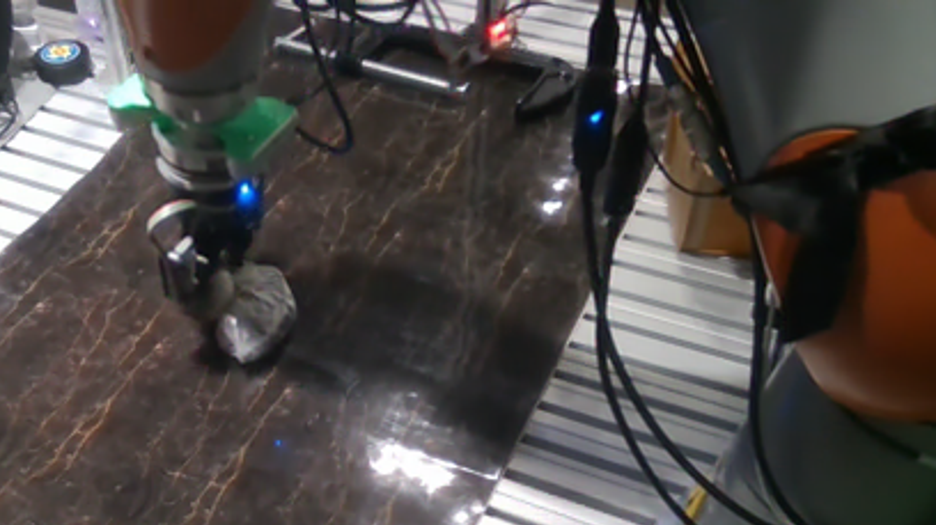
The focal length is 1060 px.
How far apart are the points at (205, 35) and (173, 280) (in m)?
0.253
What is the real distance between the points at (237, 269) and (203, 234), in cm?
12.1
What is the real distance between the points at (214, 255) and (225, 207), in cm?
6.3
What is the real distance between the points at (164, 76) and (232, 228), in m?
0.206
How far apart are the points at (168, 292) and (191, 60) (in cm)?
24.9
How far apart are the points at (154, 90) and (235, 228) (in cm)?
18.7
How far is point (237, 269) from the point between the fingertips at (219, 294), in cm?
3.6
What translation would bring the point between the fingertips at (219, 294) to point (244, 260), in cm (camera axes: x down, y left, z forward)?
-3.4, -2.5, -0.1
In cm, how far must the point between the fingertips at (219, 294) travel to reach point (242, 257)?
4.3
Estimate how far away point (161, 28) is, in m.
0.756
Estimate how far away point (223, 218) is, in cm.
92.9
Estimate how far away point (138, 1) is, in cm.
74.2
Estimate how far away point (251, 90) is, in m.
0.845
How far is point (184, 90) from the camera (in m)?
0.806
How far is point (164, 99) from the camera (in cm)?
82.1
